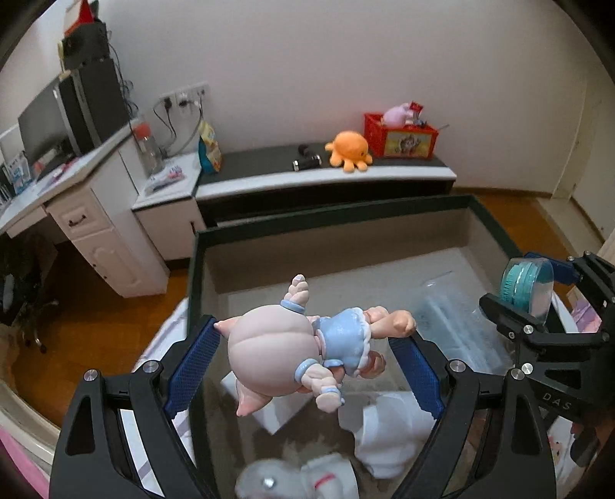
(1) How far does the camera sit from the red toy crate @ (399, 134)? Answer in cm. No need to be exact.
Solution: I'd estimate 91 centimetres.
(2) What's the length of the vector from the blue dress @ (344, 340) to the low cabinet @ (326, 180)? Answer in cm. No need to be exact.
Solution: Approximately 84 centimetres.
(3) Estimate how far from the lens the black dumbbell @ (308, 161) is. Answer in cm. No need to be exact.
Solution: I'd estimate 90 centimetres.
(4) Is the blue dress @ (344, 340) set back farther from the camera than the dark-rimmed beige storage box @ (330, 215)?
Solution: no
(5) The point at (298, 374) vs the point at (486, 307), which is nearer the lens?
Solution: That would be the point at (298, 374).
(6) I'd like the distance from the camera to the low cabinet @ (326, 180). Answer in cm. No need to be exact.
Solution: Estimated at 87 centimetres.
(7) How far off is the dark-rimmed beige storage box @ (330, 215) from the black dumbbell @ (308, 161)? Answer in cm. No need to be exact.
Solution: Somewhere around 78 centimetres.
